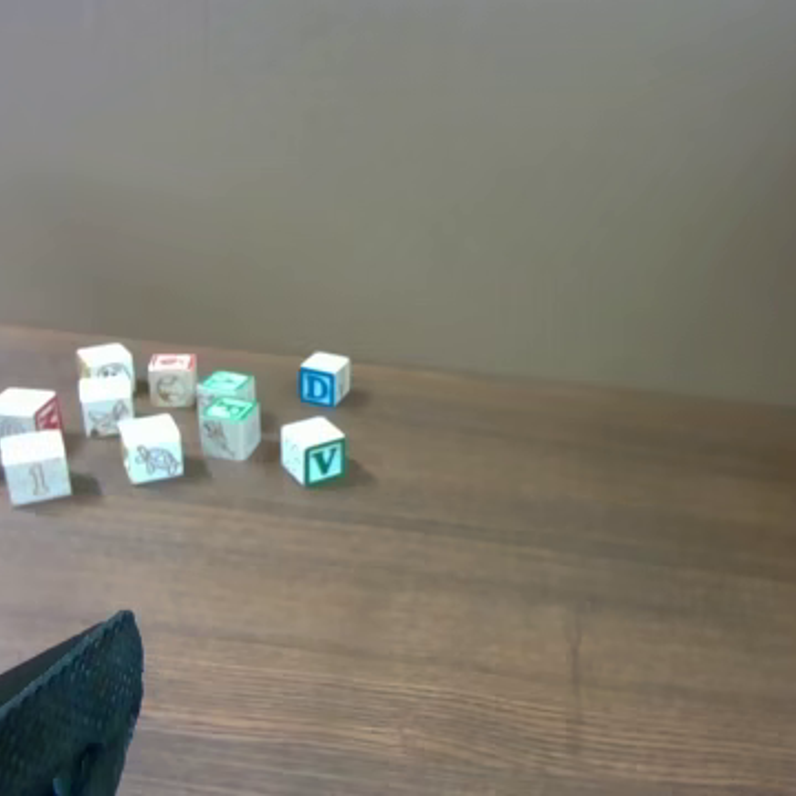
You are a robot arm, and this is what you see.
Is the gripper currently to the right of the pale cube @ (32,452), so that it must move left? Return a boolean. true
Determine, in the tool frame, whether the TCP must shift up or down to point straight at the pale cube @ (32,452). down
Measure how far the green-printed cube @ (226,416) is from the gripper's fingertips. 394 millimeters
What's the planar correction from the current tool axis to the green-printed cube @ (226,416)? 167 millimeters left, 128 millimeters down
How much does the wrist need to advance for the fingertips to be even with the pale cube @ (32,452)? 275 millimeters
